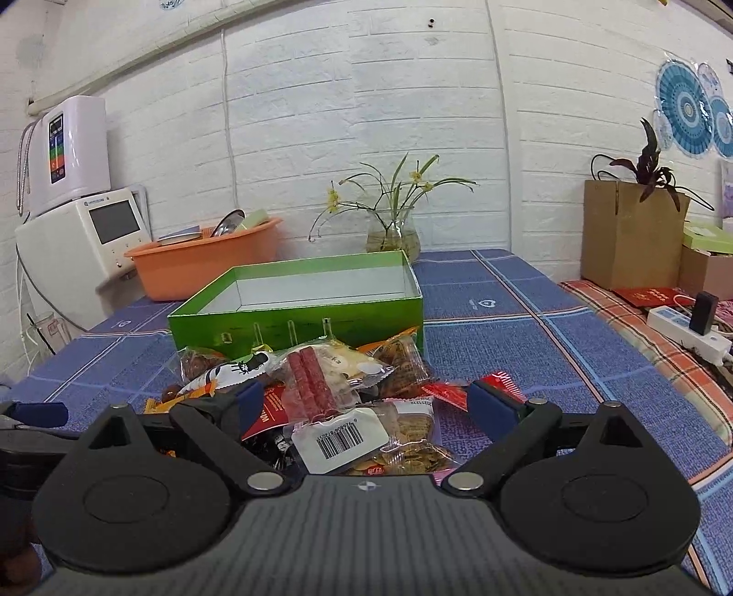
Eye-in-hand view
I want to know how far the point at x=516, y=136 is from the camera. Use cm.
68.6 centimetres
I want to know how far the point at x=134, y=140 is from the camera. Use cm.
73.3 centimetres
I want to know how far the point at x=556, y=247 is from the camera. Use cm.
77.3 centimetres
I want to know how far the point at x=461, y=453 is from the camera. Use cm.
21.2 centimetres
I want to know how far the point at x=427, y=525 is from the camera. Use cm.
4.5 centimetres
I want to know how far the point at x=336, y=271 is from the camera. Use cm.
52.7 centimetres
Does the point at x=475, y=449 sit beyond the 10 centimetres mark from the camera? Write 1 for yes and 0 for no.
1
